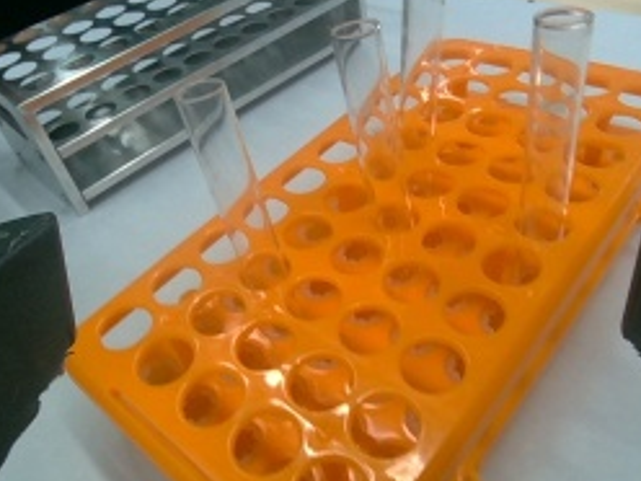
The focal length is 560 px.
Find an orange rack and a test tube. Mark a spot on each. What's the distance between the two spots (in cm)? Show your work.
Orange rack: pixel (316, 396), depth ≈ 16.0 cm
Test tube: pixel (559, 21), depth ≈ 14.9 cm
Offset in the image plane ≈ 12.2 cm
Depth offset = 16.0 − 14.9 = 1.1 cm
Total distance = √(offset in the image plane² + depth offset²) = √(12.2² + 1.1²) = 12.2 cm
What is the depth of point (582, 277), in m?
0.178
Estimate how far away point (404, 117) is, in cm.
24.8
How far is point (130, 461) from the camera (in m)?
0.204
